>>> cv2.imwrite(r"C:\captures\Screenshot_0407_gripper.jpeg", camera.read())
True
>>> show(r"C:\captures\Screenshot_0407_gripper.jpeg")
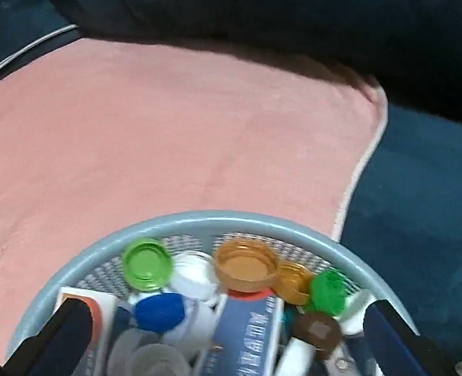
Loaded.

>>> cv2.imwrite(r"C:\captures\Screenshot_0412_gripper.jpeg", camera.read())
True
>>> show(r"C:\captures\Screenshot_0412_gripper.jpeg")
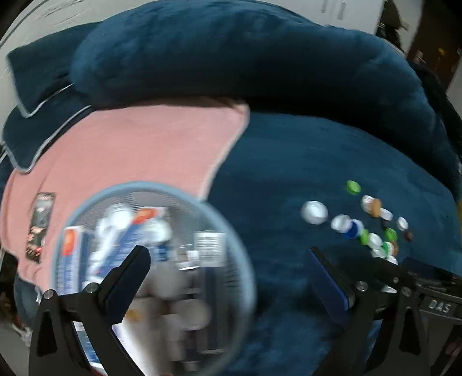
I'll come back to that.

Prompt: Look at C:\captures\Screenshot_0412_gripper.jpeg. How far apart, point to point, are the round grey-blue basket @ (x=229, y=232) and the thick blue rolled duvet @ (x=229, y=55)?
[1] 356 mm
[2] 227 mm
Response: [1] 356 mm

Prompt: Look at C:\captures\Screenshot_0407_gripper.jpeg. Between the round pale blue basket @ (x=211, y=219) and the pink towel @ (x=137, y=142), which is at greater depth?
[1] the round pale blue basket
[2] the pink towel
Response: [2] the pink towel

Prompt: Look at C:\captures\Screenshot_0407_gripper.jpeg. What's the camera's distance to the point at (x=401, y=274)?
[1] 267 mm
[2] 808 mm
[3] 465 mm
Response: [1] 267 mm

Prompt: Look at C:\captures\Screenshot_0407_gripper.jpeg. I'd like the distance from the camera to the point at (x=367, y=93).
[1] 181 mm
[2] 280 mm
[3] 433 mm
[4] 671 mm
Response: [3] 433 mm

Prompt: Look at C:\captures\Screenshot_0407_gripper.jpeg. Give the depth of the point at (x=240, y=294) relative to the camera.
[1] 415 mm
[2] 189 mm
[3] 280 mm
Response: [2] 189 mm

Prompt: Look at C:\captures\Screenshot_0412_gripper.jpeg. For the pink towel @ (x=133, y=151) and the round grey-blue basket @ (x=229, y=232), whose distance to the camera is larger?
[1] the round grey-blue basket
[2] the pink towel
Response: [2] the pink towel

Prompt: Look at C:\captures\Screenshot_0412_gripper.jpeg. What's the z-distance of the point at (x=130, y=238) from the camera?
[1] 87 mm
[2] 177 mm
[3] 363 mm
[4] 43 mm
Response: [2] 177 mm

